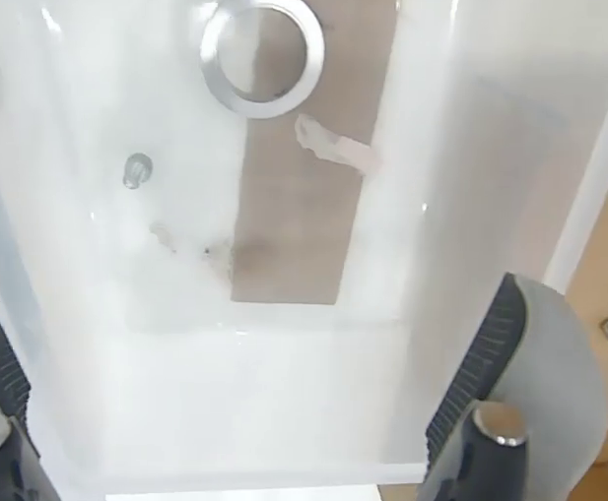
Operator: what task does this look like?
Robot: probably picking items out of a bin
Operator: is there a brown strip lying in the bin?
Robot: yes
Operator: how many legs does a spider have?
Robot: eight
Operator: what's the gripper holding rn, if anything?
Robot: nothing, jaws are open
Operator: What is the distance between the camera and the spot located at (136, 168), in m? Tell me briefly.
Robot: Roughly 0.220 meters from the viewpoint.
